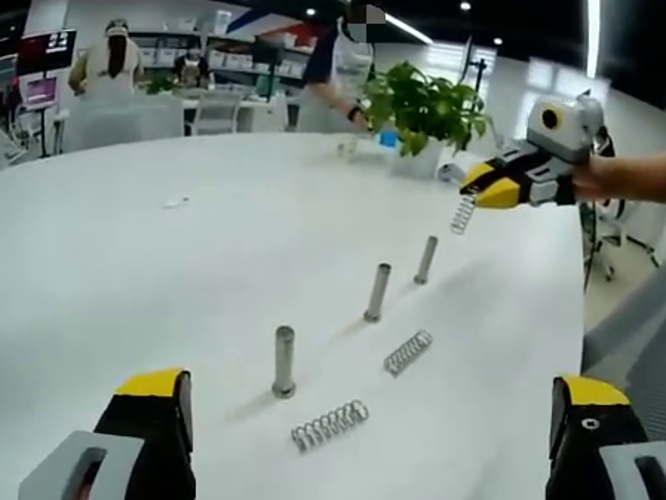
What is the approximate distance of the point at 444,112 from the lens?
745 mm

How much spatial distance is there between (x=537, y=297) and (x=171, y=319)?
16.78 inches

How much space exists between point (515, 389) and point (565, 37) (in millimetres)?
4896

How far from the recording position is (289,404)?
0.641ft

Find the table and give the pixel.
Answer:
(91, 251)

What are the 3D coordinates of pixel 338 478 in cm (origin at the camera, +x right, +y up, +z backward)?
(-0.2, -13.4, -14.9)

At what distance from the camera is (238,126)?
2.944m

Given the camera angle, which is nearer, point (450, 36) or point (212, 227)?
point (212, 227)

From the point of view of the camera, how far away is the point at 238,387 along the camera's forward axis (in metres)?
0.200

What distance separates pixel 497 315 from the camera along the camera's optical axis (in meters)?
0.310

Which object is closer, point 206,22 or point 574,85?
point 574,85

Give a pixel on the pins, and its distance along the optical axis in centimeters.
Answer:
(284, 362), 18.7 centimeters

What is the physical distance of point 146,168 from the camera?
2.040 ft

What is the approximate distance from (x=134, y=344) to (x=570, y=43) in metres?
5.118

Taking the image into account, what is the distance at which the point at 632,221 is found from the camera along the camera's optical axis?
303.3cm

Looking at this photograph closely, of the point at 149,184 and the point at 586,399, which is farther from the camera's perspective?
the point at 149,184

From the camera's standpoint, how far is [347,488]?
0.143 meters

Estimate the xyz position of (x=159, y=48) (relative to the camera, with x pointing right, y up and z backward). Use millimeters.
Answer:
(-2900, 3060, -3641)

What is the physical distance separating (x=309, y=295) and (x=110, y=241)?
276 mm
